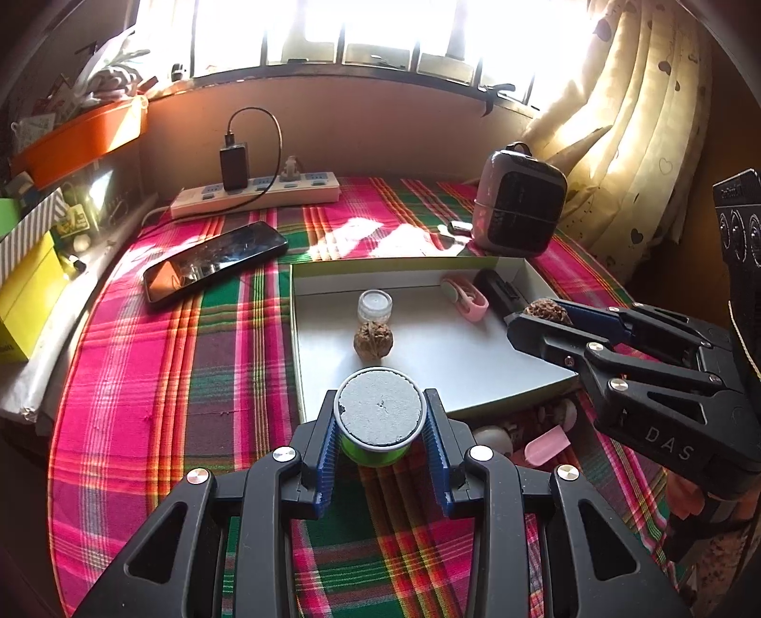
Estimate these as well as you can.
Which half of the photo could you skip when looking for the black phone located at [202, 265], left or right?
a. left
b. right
b

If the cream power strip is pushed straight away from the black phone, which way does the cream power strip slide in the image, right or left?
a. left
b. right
b

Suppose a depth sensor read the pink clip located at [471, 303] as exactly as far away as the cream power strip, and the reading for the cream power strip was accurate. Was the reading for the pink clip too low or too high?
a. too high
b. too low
a

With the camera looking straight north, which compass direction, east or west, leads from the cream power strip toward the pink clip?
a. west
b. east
b

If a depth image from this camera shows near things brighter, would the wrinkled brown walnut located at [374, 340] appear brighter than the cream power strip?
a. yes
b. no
a

